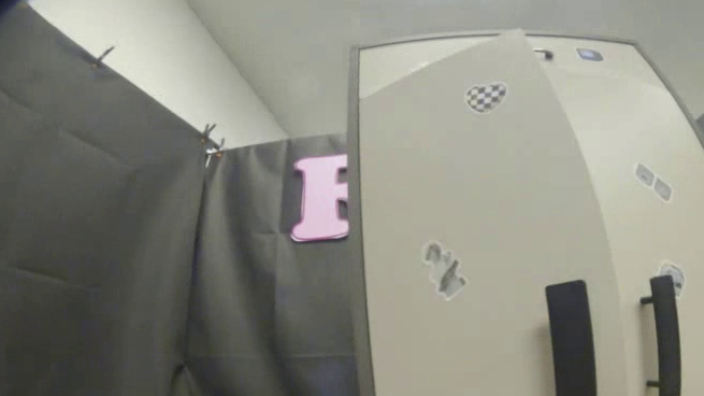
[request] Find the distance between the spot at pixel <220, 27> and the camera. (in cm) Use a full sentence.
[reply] The spot at pixel <220, 27> lies at roughly 204.2 centimeters from the camera.
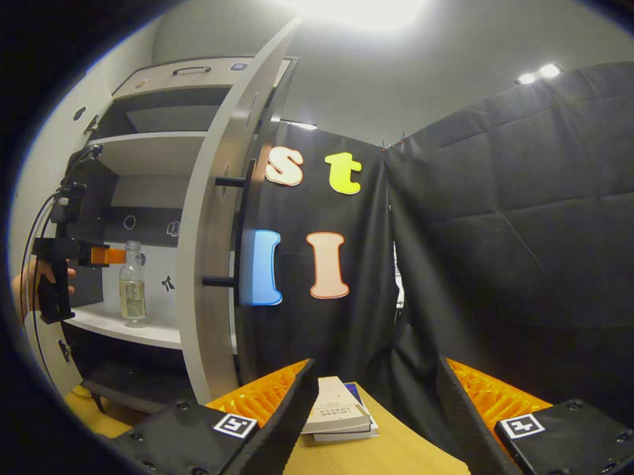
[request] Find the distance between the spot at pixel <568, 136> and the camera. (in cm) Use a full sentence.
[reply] The spot at pixel <568, 136> lies at roughly 38.1 centimeters from the camera.
